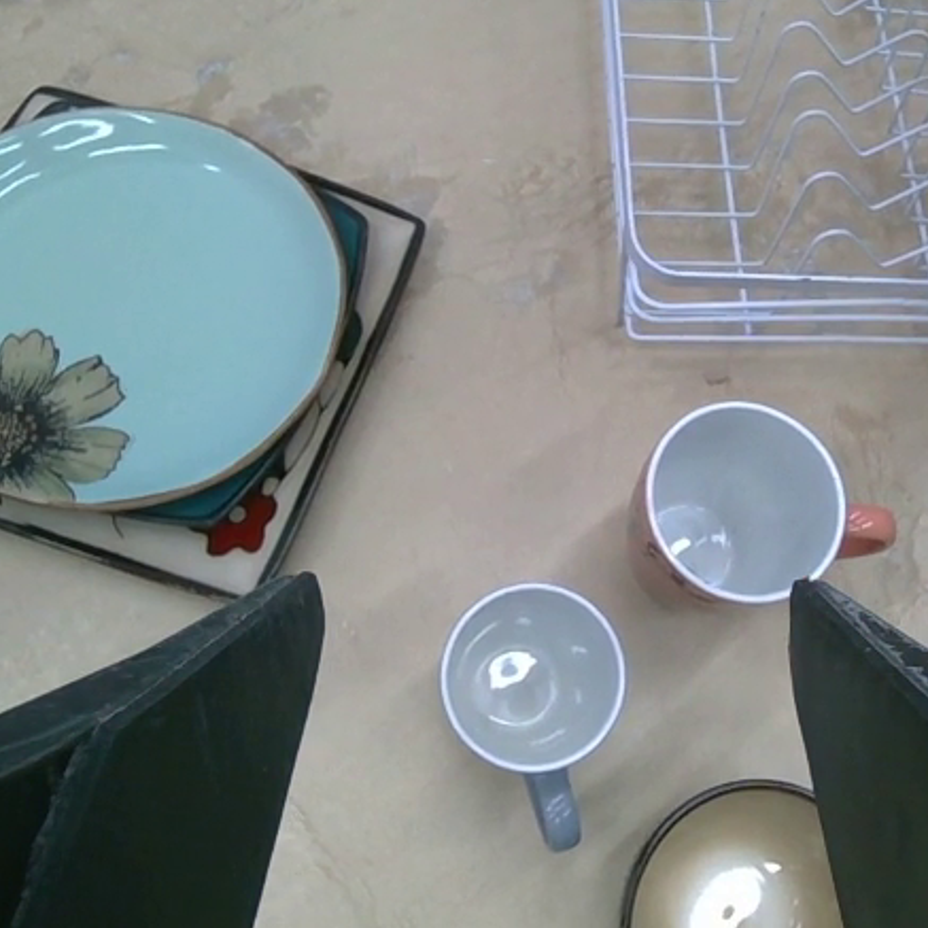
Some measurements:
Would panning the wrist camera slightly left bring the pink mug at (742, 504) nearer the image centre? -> no
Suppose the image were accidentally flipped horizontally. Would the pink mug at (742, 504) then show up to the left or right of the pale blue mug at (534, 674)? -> left
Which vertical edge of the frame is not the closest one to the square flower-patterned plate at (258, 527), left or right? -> right
